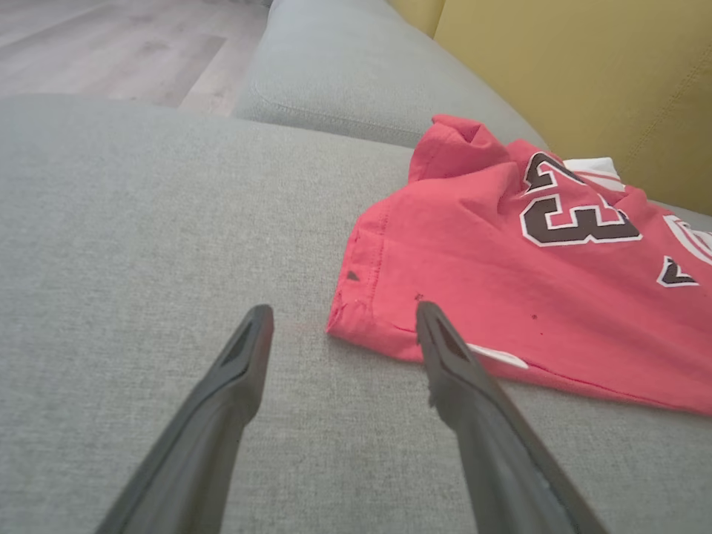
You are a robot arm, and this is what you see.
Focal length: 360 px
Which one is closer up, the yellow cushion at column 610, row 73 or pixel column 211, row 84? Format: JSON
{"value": "yellow cushion at column 610, row 73"}
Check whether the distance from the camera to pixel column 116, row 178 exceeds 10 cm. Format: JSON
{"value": true}
